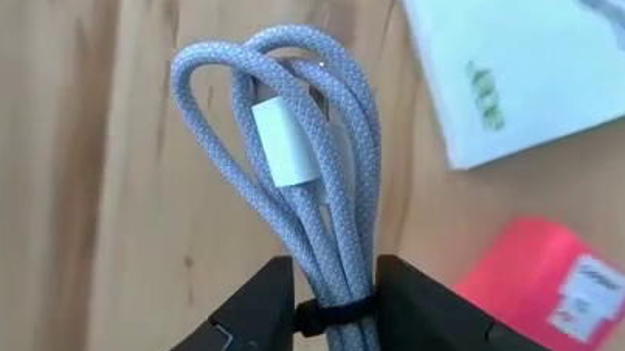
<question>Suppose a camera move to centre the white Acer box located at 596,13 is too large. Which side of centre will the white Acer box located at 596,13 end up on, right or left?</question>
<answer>Left</answer>
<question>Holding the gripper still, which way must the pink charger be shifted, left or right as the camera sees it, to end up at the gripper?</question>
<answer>Left</answer>
